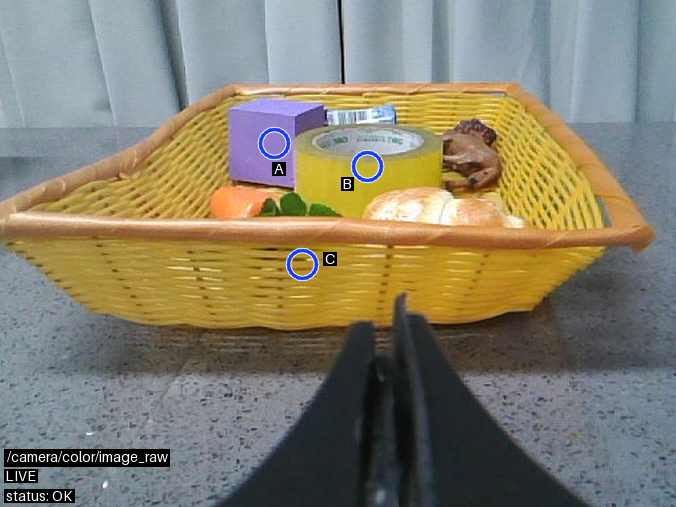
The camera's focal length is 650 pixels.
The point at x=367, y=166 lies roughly 31.6 centimeters from the fingertips.
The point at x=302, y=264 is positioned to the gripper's left.
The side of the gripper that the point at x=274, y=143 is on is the left.
